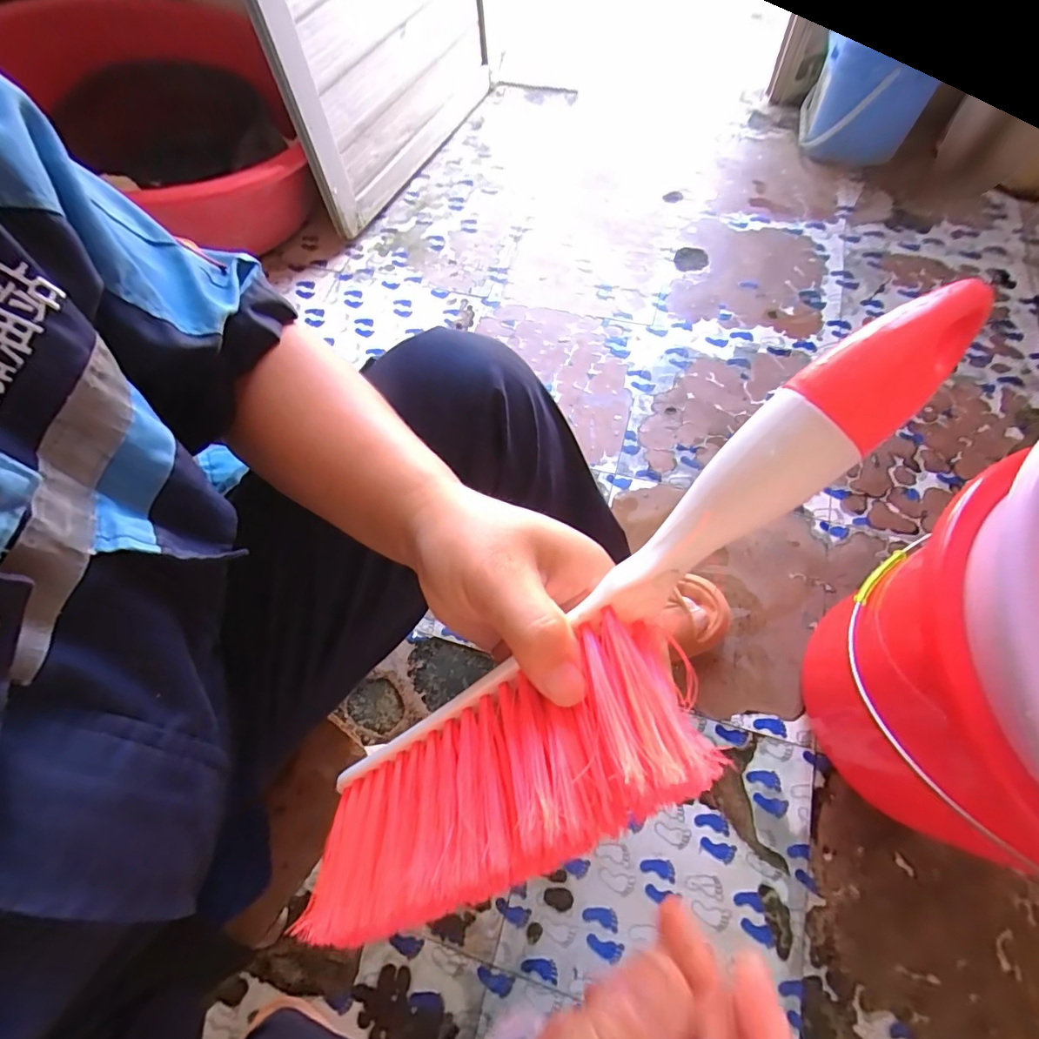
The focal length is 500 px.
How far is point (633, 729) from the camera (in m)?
0.148
